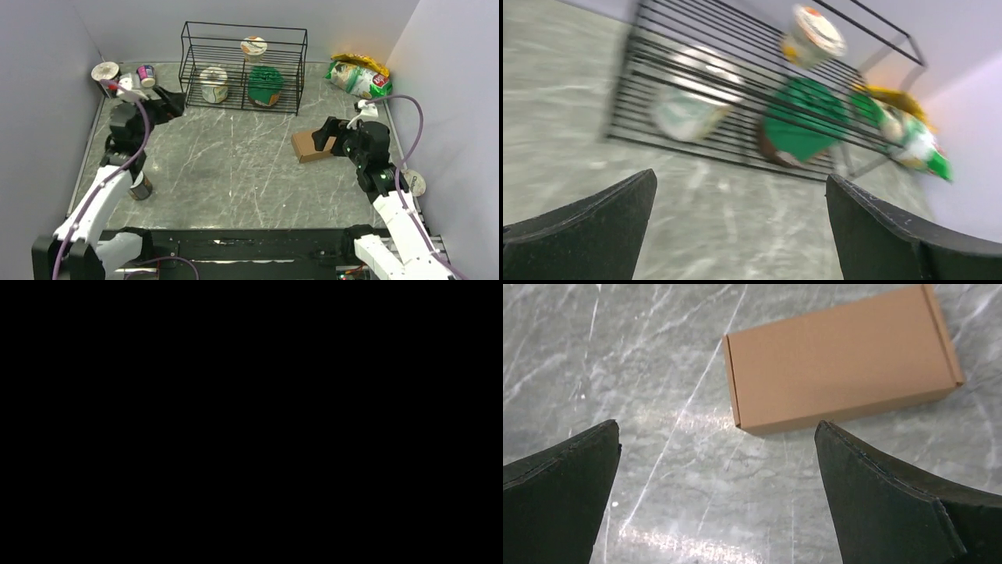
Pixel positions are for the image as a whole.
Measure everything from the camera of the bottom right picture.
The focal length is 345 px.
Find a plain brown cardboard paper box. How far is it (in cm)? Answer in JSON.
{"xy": [839, 369], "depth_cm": 28.0}
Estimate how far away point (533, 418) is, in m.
0.46
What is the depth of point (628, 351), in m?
0.43
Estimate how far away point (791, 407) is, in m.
0.29
